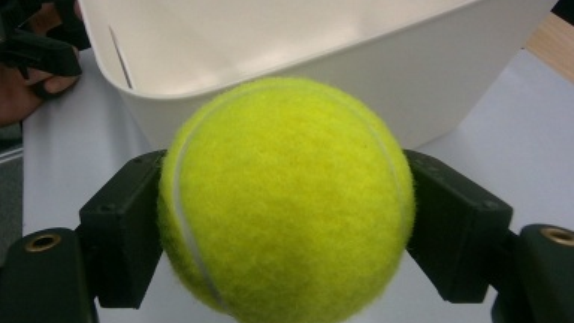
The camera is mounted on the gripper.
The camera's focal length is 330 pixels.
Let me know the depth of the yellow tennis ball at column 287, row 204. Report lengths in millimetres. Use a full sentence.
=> In this image, the depth of the yellow tennis ball at column 287, row 204 is roughly 71 millimetres.
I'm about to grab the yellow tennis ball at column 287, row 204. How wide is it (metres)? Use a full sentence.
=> The breadth of the yellow tennis ball at column 287, row 204 is about 0.067 metres.
